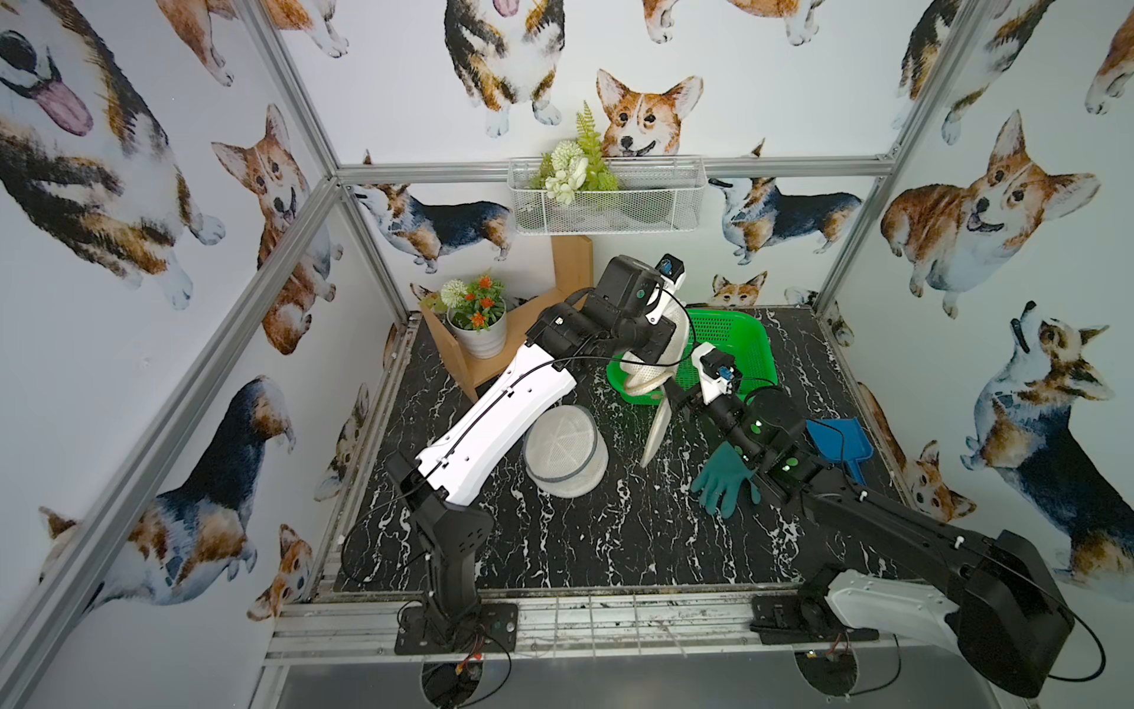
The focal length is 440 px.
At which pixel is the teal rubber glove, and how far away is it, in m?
(720, 478), 0.909 m
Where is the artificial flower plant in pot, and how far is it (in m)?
(475, 310), 0.942 m
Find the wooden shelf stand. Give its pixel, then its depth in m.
(573, 274), 1.062 m
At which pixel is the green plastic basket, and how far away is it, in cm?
(747, 342), 108.7 cm
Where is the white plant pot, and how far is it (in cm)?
(482, 344), 98.9 cm
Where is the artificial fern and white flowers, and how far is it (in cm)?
(570, 168), 80.9 cm
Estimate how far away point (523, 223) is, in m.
0.913
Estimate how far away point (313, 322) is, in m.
0.861
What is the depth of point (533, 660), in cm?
73.2
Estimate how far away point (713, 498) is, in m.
0.878
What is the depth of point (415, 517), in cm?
50.5
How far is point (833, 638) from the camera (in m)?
0.736
